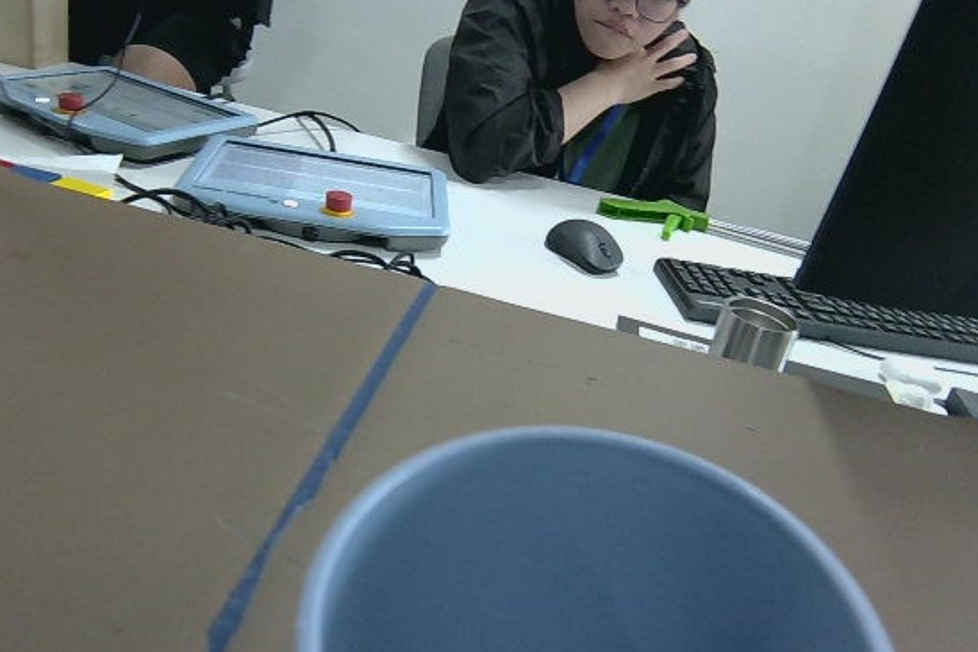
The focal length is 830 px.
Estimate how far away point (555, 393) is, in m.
0.50
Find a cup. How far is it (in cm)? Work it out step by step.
Pixel: (754, 331)
Edges: (716, 322), (792, 341)
Size in the image = √((792 − 716)² + (341 − 322)²) = 78 px
Physical size ≈ 5.6 cm
Depth = focal length × physical size / size in the image = 830 × 5.6 / 78 = 59.6 cm
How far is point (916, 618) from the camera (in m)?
0.38
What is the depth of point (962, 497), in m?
0.49
